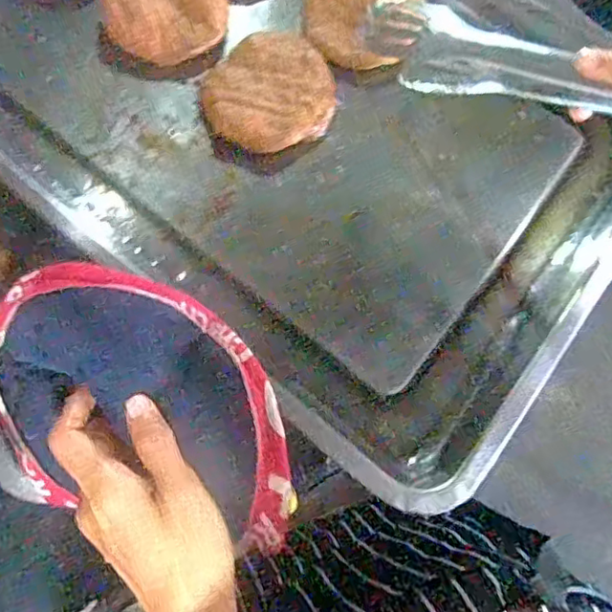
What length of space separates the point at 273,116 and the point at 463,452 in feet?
0.90

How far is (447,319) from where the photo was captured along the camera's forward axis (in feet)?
1.40

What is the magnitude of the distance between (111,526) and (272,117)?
1.000 ft

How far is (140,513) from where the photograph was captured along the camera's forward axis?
0.947 ft

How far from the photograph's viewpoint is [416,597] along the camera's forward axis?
0.42m

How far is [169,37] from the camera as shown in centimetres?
45.7

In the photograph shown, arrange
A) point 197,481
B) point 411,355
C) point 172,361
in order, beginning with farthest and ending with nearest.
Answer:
point 411,355 → point 172,361 → point 197,481

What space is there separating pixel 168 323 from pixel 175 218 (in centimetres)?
10.9

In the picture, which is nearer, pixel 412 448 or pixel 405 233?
pixel 412 448

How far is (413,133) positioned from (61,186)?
0.897 feet

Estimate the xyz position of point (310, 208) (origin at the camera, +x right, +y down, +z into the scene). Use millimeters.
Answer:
(3, -73, 443)

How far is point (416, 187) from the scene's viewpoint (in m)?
0.46

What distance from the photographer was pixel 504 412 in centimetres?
37.2

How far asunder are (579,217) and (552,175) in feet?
0.13

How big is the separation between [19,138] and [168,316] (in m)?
0.20

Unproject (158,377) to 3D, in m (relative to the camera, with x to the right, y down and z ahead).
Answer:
(-0.084, 0.040, 0.338)

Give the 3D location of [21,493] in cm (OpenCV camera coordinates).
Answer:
(-17.7, 11.6, 36.7)

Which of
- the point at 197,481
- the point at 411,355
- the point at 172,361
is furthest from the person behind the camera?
the point at 411,355

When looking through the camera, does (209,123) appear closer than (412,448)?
No

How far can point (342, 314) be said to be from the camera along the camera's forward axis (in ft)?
1.37

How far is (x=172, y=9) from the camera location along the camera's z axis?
0.46 metres

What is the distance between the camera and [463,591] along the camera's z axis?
0.42 meters

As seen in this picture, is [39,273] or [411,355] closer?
[39,273]
